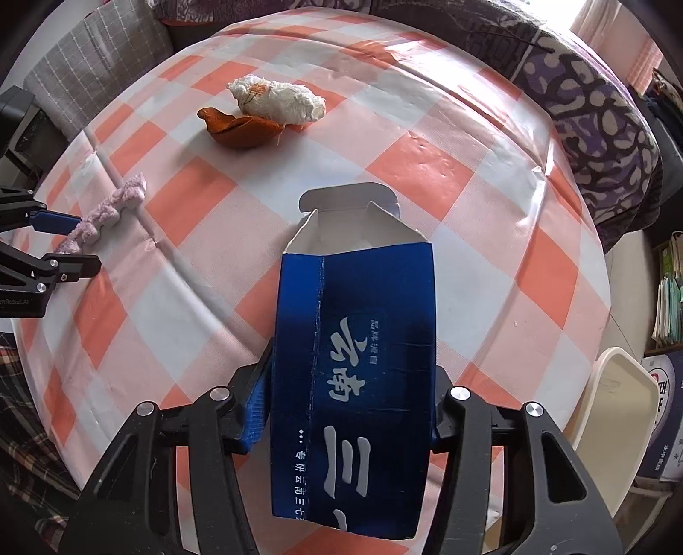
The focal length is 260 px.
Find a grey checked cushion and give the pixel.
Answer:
(98, 56)

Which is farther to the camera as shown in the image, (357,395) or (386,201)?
(386,201)

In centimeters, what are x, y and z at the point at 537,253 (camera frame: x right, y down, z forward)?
(13.3, -1.7, 14.2)

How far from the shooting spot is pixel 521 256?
14.0cm

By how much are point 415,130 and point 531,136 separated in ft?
0.44

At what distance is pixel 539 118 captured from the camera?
0.20 meters

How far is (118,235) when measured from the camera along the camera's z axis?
0.14m

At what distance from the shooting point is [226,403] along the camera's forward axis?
0.07m

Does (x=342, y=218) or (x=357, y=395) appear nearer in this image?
(x=357, y=395)

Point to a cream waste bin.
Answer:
[619,410]

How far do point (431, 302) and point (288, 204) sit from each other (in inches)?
4.06

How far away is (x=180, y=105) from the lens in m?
0.18

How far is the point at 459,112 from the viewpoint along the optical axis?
0.17 metres

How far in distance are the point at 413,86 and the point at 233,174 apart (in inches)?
6.55

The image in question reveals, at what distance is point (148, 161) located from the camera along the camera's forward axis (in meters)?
0.16

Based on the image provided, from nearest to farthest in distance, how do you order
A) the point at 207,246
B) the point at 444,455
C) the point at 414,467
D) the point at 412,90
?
the point at 414,467
the point at 444,455
the point at 207,246
the point at 412,90

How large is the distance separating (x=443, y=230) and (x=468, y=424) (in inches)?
4.37

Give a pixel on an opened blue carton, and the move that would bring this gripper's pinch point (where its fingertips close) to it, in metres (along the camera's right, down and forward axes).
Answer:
(354, 350), offset (0.003, -0.014, -0.048)

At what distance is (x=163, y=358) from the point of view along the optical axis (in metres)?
0.12

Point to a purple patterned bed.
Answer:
(598, 107)

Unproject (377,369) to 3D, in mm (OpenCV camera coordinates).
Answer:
(11, 28, 78)
